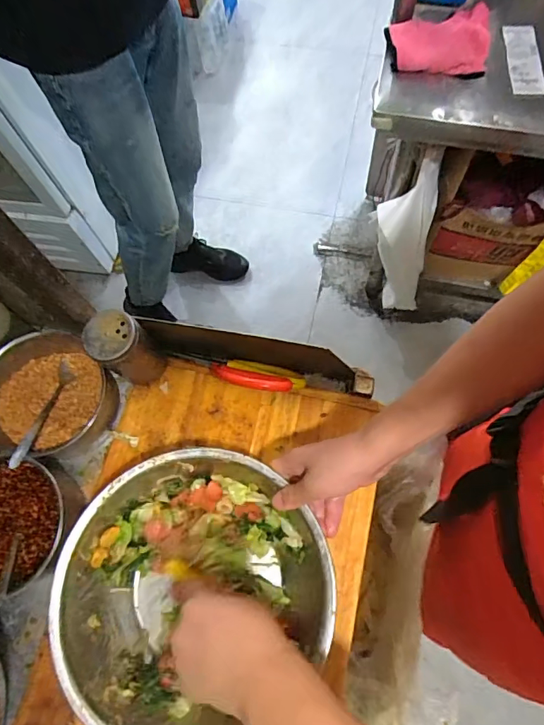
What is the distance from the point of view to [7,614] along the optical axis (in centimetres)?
58.7

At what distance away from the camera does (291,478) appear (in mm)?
503

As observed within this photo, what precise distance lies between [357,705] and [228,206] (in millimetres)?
1405

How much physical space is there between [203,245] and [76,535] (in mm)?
1142

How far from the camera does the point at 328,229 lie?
5.447 feet

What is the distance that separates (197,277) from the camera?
4.936ft

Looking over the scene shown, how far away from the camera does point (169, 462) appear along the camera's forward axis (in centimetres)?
52.4

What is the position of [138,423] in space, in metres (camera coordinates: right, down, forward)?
(-0.172, 0.078, 0.635)

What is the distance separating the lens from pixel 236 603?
0.415 m

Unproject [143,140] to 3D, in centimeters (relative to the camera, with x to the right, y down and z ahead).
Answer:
(-23.3, -40.6, 88.0)

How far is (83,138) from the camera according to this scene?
0.824 m

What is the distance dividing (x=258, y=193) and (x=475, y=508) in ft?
4.690

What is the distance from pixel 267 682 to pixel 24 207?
1.198m

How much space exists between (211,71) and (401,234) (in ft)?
3.585

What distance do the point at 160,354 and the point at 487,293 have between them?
1.074 m

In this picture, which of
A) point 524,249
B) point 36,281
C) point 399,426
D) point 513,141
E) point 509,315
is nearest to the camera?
point 509,315

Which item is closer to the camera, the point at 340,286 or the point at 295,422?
the point at 295,422

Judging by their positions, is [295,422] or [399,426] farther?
[295,422]

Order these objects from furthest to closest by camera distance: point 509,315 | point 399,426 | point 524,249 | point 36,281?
point 524,249 > point 36,281 > point 399,426 > point 509,315

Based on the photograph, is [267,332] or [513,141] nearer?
[513,141]

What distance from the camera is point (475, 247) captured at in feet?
3.868

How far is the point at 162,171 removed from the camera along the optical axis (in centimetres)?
97.4

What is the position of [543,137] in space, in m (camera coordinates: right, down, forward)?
(0.450, -0.373, 0.779)
